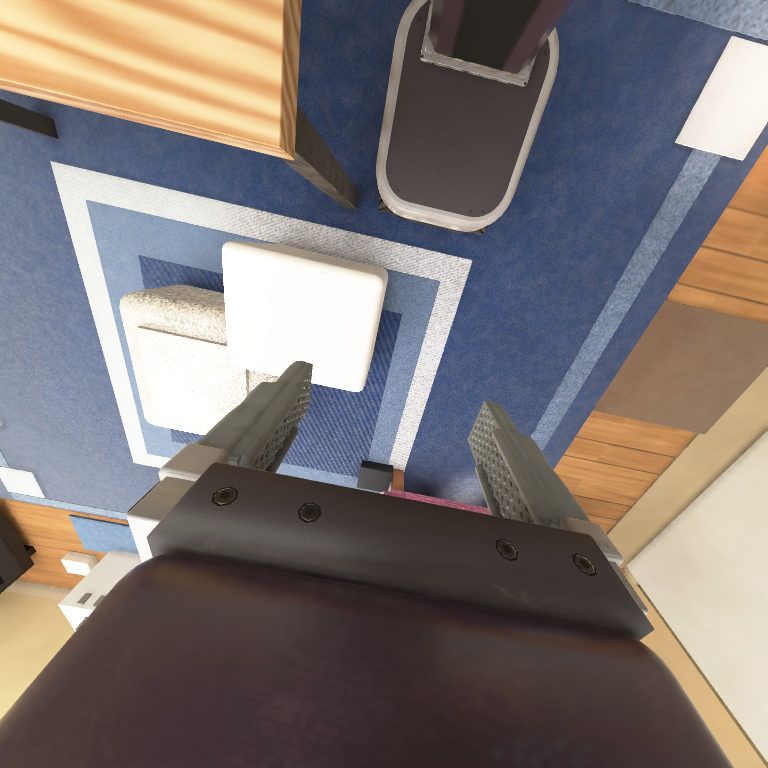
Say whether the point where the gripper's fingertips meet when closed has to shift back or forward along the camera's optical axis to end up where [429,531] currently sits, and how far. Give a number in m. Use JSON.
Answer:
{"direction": "back", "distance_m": 0.094}

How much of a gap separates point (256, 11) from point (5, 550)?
11.374 ft

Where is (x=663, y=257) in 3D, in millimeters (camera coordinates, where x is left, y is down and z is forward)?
(-1057, -479, 1021)

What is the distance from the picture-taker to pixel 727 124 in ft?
2.775

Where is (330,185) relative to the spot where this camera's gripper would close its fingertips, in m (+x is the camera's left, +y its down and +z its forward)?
(0.130, -0.470, 0.471)

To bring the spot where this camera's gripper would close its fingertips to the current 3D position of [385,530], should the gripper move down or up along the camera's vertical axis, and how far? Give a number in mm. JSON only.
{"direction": "down", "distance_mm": 20}

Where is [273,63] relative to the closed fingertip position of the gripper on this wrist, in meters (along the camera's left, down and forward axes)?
(0.124, -0.354, 0.136)

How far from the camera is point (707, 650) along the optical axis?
1.367 m

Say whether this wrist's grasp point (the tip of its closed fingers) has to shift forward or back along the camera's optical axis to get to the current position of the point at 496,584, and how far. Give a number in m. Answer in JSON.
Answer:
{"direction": "back", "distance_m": 0.101}

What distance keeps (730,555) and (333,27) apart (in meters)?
2.756

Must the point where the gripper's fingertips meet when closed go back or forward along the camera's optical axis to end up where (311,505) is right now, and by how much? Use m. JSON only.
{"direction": "back", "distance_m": 0.095}

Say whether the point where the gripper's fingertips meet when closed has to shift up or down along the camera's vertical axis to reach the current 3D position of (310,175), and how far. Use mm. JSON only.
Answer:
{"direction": "up", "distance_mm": 446}

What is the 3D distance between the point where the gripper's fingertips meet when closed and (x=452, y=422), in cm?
130.5

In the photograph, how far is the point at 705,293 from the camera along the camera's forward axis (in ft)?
3.568

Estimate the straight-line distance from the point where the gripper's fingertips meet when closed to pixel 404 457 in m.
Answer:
1.415

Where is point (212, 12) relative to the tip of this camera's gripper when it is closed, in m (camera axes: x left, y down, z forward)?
(0.180, -0.389, 0.122)

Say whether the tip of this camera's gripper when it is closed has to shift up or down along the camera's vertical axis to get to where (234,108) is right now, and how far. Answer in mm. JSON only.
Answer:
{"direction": "up", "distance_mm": 324}

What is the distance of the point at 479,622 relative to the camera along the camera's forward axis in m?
0.045

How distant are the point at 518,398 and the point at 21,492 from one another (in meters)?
3.199

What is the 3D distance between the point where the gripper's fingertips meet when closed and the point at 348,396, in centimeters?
120.7
